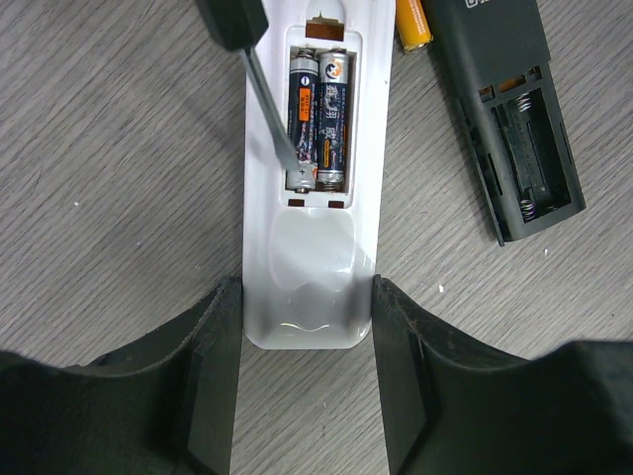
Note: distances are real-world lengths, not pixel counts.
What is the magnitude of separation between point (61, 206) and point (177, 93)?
59 millimetres

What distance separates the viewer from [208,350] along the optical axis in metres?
0.09

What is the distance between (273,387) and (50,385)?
0.424 feet

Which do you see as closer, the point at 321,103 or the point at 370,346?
the point at 321,103

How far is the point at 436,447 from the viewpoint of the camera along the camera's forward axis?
7.1 cm

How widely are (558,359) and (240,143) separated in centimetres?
12.7

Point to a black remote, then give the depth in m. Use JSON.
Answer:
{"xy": [519, 130], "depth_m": 0.147}

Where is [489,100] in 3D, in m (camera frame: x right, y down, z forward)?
(0.063, -0.051, 0.141)

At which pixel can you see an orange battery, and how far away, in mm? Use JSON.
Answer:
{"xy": [414, 24], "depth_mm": 137}

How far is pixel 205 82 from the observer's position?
5.49 inches

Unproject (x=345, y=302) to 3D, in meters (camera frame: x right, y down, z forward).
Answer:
(0.010, 0.023, 0.142)

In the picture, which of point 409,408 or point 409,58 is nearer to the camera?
point 409,408

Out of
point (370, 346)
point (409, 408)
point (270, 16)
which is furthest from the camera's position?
point (370, 346)

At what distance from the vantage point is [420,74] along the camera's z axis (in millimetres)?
148

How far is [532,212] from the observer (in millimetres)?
153

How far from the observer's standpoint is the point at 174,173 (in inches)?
5.63

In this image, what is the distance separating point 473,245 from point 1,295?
7.25 inches

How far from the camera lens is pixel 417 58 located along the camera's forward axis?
14.7 centimetres

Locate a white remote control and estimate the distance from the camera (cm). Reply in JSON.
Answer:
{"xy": [309, 287], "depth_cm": 13.9}

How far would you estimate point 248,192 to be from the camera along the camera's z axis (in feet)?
0.43
